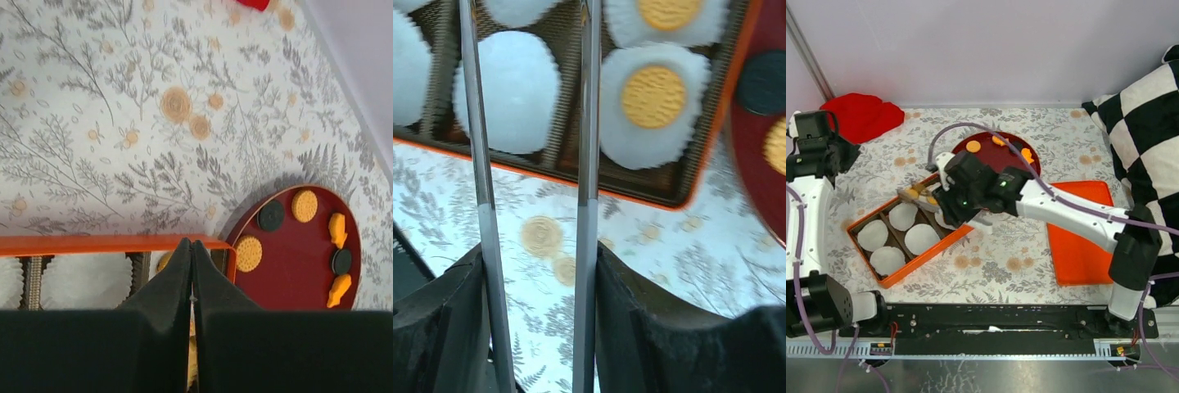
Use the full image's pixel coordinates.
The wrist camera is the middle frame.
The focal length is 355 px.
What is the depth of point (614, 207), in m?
0.312
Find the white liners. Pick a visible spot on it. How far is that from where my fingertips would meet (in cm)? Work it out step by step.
Where the fingertips would meet: pixel (541, 244), depth: about 14.9 cm
White liners: pixel (508, 90), depth: about 30.3 cm
Forward = object depth - fingertip depth = 30.3 - 14.9 = 15.4 cm
Right of the fingertips: about -2.9 cm
Down from the fingertips: about -11.3 cm
Distance = sqrt(forward^2 + right^2 + down^2) = sqrt(15.4^2 + (-2.9)^2 + (-11.3)^2) = 19.3 cm
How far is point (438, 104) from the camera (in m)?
0.285
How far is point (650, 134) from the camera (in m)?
0.285
